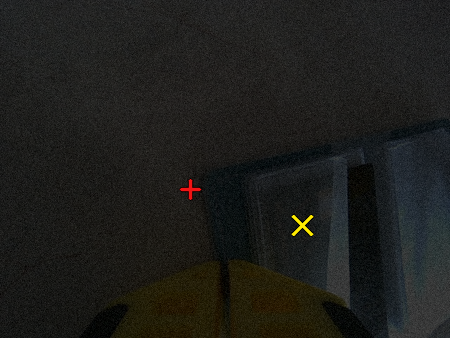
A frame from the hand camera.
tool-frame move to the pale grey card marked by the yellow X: Right: 2.9 centimetres, then up: 1.0 centimetres, then forward: 1.3 centimetres
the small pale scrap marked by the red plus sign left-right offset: Left: 1.1 centimetres
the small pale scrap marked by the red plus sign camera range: 8.9 centimetres
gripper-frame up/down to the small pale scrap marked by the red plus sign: Up: 2.8 centimetres
